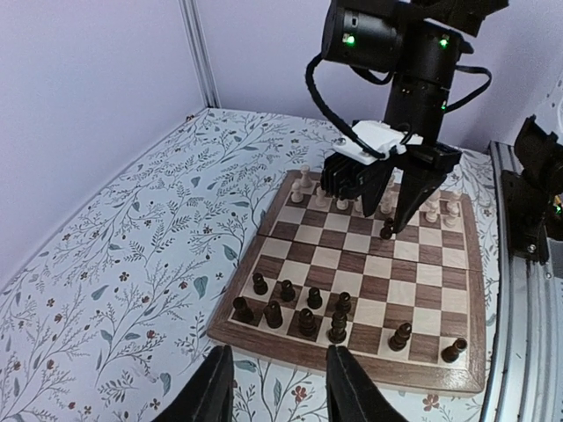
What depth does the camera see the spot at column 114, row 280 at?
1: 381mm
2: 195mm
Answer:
1
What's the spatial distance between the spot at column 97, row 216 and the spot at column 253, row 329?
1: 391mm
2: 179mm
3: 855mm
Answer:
1
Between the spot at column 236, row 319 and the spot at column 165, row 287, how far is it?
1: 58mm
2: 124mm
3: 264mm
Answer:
2
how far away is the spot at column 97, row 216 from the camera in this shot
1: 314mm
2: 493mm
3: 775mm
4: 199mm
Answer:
2
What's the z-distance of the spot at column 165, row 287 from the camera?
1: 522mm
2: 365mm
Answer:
2
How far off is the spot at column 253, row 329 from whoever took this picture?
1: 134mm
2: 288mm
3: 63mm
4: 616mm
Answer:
2
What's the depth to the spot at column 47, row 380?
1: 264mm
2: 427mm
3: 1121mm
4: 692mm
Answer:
1
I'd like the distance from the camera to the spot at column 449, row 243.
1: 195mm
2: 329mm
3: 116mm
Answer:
2
